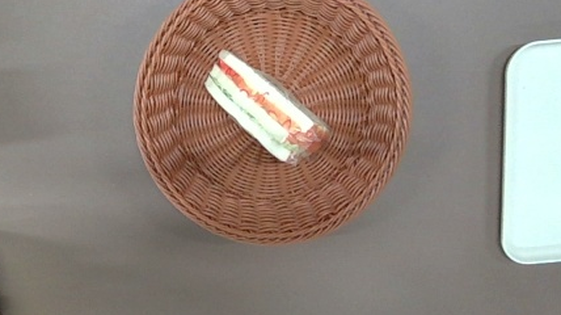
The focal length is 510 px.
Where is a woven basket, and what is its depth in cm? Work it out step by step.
Location: (302, 28)
Edges: (142, 62), (402, 149)
Span in pixels = sqrt((402 - 142)**2 + (149 - 62)**2) = 274 px
True span ~ 28.9 cm
Depth = focal length * true span / span in pixels = 510 * 28.9 / 274 = 53.8 cm
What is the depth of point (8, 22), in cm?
57.8
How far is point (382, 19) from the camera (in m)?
0.508
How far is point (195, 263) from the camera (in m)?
0.639
